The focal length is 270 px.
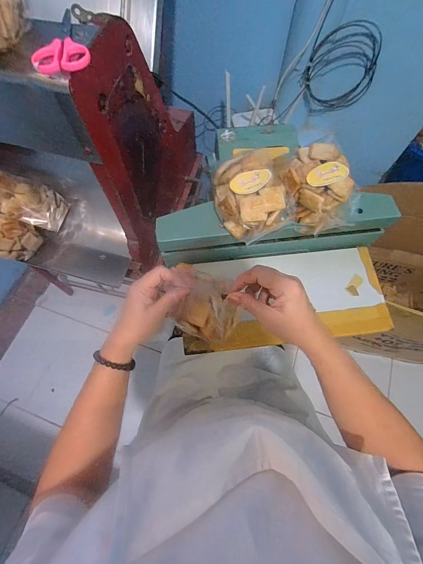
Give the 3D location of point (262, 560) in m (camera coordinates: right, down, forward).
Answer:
(0.035, 0.194, 0.188)

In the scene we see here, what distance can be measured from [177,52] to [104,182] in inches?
26.61

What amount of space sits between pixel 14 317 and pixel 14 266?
24.4 cm

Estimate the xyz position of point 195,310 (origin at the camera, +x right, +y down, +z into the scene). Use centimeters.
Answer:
(-2.3, 4.2, 39.8)

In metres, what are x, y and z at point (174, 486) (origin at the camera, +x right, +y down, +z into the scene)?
(-0.032, 0.176, 0.234)

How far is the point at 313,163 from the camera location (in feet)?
1.420

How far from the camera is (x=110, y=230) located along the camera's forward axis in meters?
0.743

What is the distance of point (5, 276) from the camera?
123.5 centimetres

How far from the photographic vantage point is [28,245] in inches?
27.67

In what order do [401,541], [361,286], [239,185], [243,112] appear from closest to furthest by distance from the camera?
[401,541], [239,185], [361,286], [243,112]

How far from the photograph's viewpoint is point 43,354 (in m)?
1.219

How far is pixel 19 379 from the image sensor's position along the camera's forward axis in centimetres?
117.3

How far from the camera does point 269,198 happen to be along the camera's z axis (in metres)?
0.402

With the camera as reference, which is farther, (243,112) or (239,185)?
(243,112)

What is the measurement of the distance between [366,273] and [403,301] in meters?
1.006

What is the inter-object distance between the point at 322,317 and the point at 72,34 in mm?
581

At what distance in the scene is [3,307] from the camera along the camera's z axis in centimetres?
126.1

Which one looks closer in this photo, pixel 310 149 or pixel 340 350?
pixel 340 350

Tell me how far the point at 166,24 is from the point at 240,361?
3.298 ft

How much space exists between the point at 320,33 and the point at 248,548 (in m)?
0.976

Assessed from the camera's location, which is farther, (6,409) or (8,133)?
(6,409)

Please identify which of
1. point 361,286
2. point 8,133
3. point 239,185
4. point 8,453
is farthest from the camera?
point 8,453

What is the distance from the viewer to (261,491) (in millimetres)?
233
